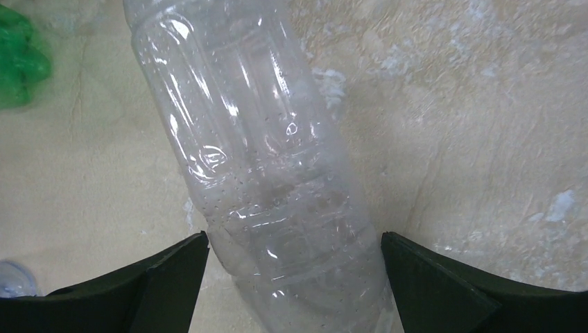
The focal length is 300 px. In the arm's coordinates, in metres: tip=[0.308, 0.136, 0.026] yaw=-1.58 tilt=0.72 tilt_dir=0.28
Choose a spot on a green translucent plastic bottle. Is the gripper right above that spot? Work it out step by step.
Green translucent plastic bottle: pixel (25, 65)
Spot straight below the gripper: (294, 243)
Offset right in the picture ≈ -0.160 m
Offset up in the picture ≈ 0.096 m
Picture right, in the arm's axes = (cos(yaw), sin(yaw)) = (cos(-1.58), sin(-1.58)) = (-0.009, -1.000)
Picture up, in the arm's axes = (-sin(yaw), cos(yaw)) = (1.000, -0.009)
Move = offset right · picture right + offset up · picture up = -0.160 · (-0.009, -1.000) + 0.096 · (1.000, -0.009) = (0.097, 0.159) m
Target = tip + move = (0.308, 0.136) + (0.097, 0.159) = (0.405, 0.295) m
Length of the move = √(0.097² + 0.159²) = 0.186 m
Lined up (within 0.02 m)? 0.186 ≥ 0.02, so no
